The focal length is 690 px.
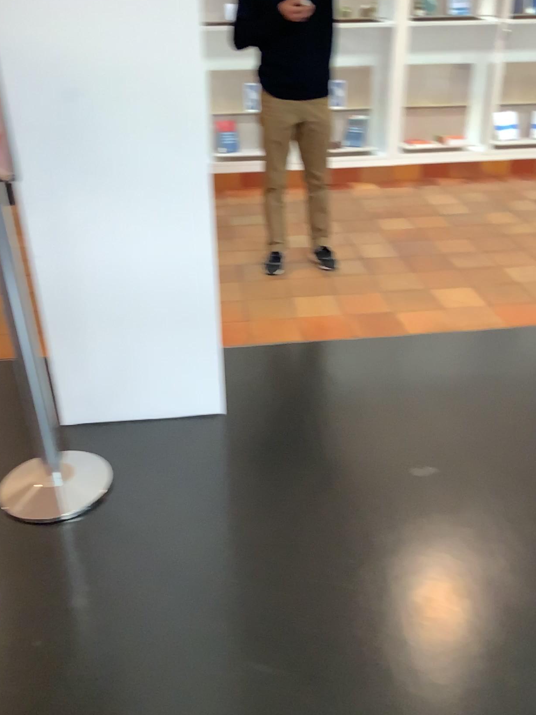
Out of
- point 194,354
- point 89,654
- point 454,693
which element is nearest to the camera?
point 454,693

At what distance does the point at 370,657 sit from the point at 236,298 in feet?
7.39

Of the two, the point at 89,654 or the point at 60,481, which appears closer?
the point at 89,654

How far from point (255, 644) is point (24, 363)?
3.30ft

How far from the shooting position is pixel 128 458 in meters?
2.43

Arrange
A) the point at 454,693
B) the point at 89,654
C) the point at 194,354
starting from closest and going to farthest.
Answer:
the point at 454,693 < the point at 89,654 < the point at 194,354

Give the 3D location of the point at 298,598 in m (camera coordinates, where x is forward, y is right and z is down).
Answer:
(1.85, 0.08, 0.65)

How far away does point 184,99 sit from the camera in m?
2.10

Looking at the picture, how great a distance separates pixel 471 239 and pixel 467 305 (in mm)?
1027

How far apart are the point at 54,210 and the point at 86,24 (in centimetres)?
56

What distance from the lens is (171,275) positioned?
7.77 feet

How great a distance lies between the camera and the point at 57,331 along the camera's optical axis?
2425mm

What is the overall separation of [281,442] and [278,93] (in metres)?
1.87

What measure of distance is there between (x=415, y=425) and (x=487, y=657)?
1012 mm

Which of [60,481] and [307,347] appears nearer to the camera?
[60,481]

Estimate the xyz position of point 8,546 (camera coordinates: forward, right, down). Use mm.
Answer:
(2030, -766, 557)

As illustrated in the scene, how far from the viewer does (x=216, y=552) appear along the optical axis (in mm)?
1998

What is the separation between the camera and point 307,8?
10.6 feet

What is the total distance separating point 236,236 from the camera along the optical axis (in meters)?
4.57

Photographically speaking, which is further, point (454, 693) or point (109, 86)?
point (109, 86)

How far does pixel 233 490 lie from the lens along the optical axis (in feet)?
7.39

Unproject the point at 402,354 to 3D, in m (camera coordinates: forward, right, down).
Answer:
(3.06, 0.60, -0.02)

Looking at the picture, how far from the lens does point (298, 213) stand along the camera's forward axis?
472cm
